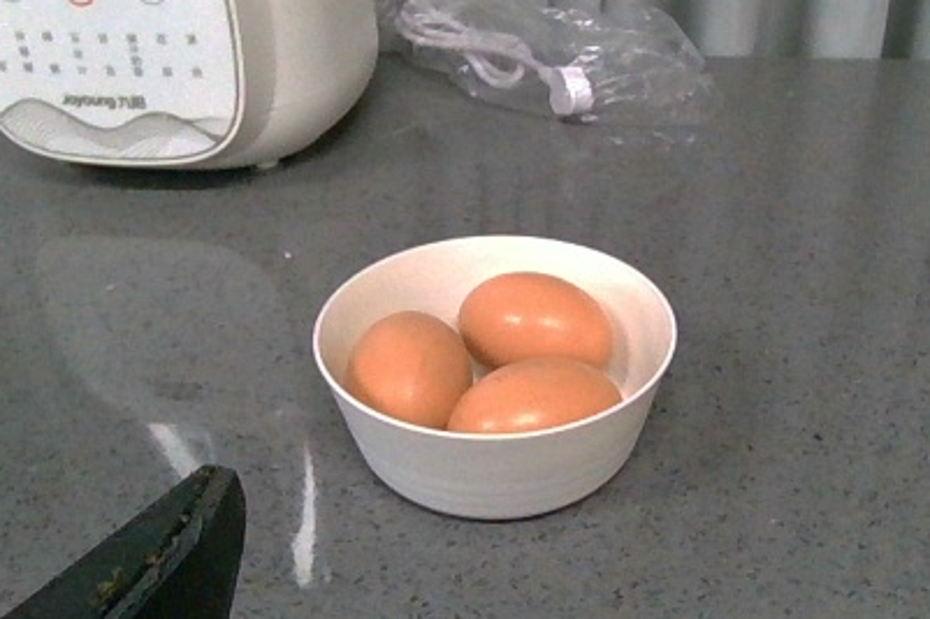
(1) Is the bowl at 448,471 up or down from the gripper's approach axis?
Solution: down
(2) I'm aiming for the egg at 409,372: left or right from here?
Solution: left
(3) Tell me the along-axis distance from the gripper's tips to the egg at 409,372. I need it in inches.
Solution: 6.4
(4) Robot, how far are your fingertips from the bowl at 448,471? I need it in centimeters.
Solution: 17.6
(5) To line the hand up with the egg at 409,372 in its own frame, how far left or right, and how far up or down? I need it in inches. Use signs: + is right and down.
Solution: -1.8, 4.0
